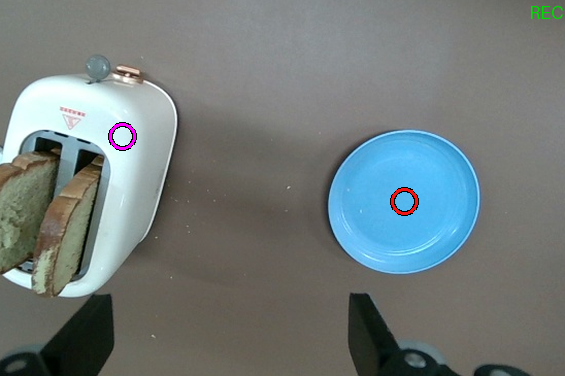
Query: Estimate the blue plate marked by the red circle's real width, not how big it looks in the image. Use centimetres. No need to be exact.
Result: Roughly 20cm
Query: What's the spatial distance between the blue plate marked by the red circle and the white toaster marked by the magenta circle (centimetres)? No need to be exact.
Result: Roughly 38cm
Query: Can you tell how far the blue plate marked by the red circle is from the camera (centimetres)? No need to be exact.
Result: Roughly 54cm
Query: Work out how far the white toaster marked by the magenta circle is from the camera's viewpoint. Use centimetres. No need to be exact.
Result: Roughly 37cm
